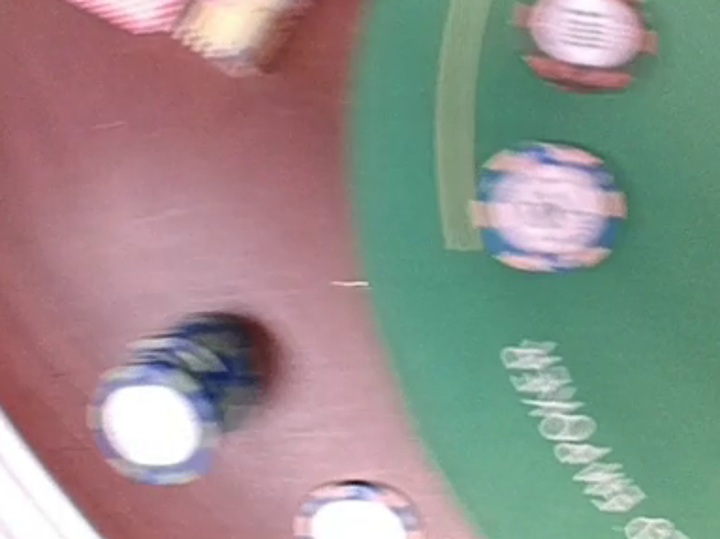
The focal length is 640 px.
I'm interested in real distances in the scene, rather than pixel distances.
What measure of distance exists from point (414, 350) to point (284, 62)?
0.112m

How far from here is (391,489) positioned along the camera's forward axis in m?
0.221

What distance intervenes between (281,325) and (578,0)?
0.150 metres

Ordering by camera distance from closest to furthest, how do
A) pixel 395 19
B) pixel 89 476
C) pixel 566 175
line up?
pixel 566 175
pixel 395 19
pixel 89 476

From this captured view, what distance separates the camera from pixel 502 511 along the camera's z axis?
0.212 metres

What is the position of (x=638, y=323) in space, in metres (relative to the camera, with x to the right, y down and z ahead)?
(0.094, 0.019, 0.201)

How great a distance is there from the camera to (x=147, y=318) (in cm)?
23.5

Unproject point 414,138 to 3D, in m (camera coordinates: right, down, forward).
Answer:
(0.018, -0.044, 0.212)

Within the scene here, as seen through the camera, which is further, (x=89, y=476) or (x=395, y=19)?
(x=89, y=476)

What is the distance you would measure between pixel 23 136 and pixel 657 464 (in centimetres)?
28.1

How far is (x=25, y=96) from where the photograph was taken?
243 millimetres

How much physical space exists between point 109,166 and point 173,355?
8.8 centimetres

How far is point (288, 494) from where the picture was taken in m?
0.228

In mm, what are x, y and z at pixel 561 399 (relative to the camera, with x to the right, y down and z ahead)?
(68, 45, 207)

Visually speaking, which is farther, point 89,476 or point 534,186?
point 89,476

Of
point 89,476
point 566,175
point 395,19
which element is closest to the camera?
point 566,175

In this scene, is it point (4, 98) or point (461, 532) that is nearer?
point (461, 532)

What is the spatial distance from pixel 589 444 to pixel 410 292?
0.269ft

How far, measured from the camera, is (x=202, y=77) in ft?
0.746

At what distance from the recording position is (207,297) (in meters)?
0.230

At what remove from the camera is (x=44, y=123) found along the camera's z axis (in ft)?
0.791

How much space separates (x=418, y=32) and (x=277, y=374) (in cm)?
13.0

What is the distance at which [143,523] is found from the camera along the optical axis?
0.790 ft
